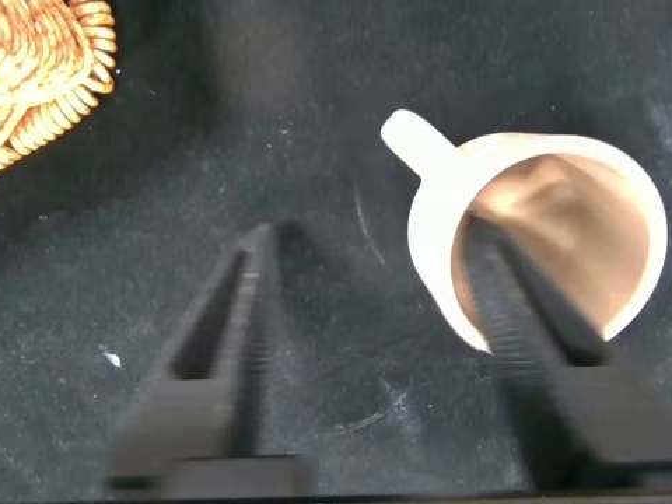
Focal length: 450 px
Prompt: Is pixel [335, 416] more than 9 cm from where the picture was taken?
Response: yes

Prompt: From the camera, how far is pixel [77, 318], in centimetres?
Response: 13.8

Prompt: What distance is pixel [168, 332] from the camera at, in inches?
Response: 5.5

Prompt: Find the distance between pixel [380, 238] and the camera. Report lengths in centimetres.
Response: 13.7

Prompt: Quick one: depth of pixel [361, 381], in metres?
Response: 0.149

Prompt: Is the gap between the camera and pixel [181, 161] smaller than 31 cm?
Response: yes

